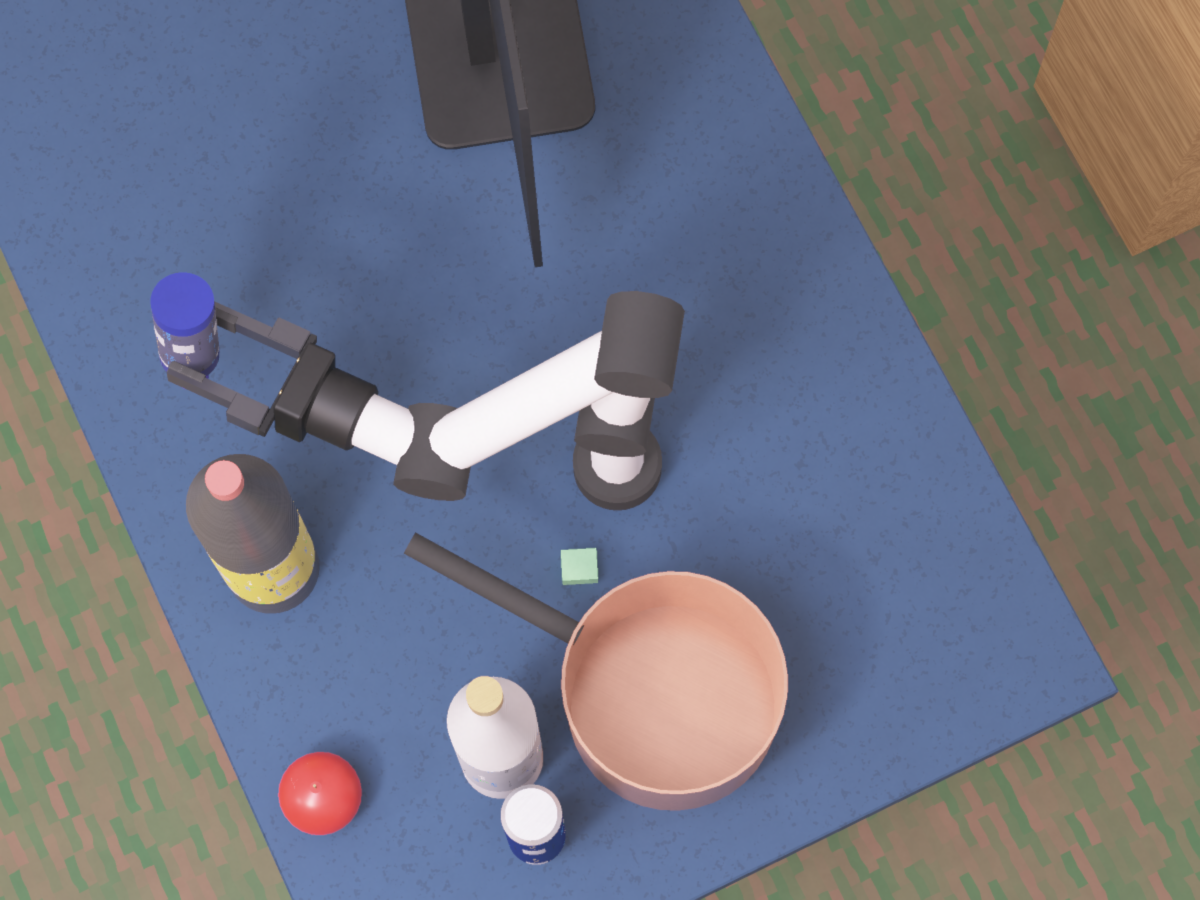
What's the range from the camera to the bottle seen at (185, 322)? approx. 2.23 m
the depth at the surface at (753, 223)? approx. 2.56 m
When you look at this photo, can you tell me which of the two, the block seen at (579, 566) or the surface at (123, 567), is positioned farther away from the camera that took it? the surface at (123, 567)
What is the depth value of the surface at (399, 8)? approx. 2.62 m
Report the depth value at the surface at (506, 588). approx. 2.32 m
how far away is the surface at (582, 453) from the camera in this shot approx. 2.45 m
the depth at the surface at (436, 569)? approx. 2.32 m
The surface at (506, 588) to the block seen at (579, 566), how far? approx. 0.14 m
